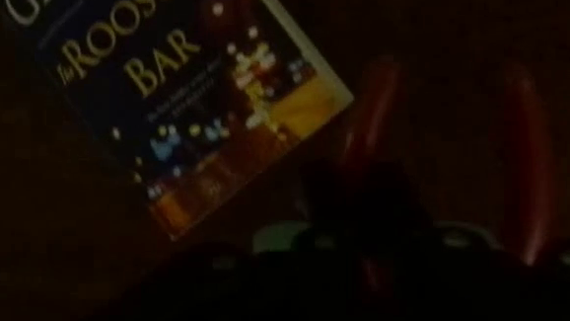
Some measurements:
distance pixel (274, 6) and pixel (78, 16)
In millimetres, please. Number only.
90
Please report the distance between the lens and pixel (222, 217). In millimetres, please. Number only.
350
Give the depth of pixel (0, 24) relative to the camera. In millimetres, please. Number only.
354
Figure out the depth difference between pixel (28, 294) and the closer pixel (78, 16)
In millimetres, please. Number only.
87
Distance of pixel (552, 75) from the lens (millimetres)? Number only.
287
